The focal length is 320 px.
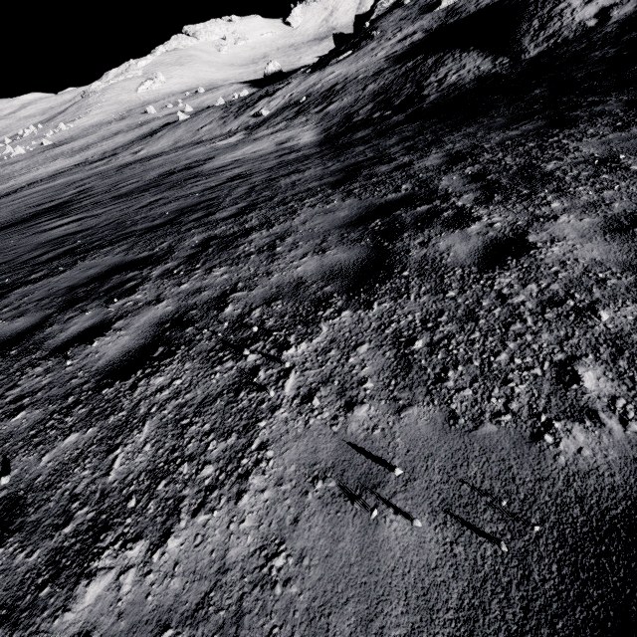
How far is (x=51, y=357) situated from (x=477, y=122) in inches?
398

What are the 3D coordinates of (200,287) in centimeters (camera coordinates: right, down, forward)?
(-135, -36, 365)

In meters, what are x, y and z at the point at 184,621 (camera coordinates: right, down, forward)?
(-0.50, 1.13, 1.19)

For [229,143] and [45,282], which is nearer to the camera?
[45,282]

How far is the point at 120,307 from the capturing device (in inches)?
146

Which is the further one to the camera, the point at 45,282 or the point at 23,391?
the point at 45,282

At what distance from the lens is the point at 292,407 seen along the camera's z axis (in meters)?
1.90

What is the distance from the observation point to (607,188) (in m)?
3.27

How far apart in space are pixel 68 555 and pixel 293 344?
5.29ft

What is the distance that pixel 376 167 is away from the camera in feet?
22.1

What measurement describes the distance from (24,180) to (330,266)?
55.8 m

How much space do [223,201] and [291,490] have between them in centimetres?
757

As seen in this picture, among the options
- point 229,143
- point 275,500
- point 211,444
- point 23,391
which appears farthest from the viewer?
point 229,143

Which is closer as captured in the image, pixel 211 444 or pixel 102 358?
pixel 211 444

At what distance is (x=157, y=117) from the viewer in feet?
215

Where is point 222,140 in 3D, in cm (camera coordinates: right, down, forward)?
(-809, -1497, 2683)

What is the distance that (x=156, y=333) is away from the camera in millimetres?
2994

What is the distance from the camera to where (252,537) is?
1368 mm

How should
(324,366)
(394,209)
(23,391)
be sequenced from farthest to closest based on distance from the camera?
(394,209) → (23,391) → (324,366)

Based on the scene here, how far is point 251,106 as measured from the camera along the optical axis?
112ft

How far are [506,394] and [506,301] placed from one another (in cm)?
86

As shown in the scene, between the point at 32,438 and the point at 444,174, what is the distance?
5.75m

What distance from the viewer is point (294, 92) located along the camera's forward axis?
31.8m
